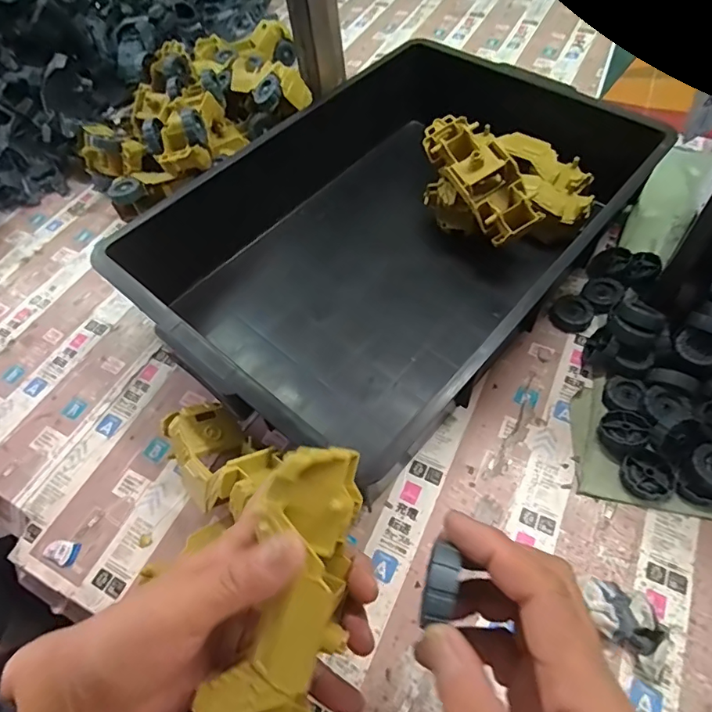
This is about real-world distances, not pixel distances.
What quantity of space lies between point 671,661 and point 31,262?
76.4 centimetres

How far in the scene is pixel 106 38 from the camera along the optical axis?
84.4 cm

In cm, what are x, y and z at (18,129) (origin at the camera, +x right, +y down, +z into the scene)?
(-49.1, -32.9, 70.4)

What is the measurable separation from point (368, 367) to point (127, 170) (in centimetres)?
40.8

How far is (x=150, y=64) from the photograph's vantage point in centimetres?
64.7

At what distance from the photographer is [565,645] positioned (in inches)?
7.21

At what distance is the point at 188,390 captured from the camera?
0.47m

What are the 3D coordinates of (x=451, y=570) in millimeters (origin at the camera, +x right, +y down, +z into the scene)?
(42, 95, 215)

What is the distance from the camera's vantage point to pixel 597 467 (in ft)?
1.33

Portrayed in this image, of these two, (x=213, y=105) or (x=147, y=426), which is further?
(x=213, y=105)

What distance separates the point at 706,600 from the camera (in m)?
0.35

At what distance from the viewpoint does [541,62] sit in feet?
2.51

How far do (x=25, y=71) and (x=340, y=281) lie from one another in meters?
0.62

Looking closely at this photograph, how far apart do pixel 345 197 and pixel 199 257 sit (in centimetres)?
19.7

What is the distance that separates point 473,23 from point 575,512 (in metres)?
0.84

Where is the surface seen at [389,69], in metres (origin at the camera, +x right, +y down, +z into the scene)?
(0.041, -0.357, 0.603)

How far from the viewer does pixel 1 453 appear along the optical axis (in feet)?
1.50

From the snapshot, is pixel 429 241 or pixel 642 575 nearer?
pixel 642 575

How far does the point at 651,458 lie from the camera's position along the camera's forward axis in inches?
15.70

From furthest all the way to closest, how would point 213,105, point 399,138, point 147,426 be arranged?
point 399,138 → point 213,105 → point 147,426

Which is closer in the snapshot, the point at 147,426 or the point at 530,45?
the point at 147,426

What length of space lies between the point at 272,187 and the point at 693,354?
1.528ft

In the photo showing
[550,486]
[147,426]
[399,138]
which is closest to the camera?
[550,486]
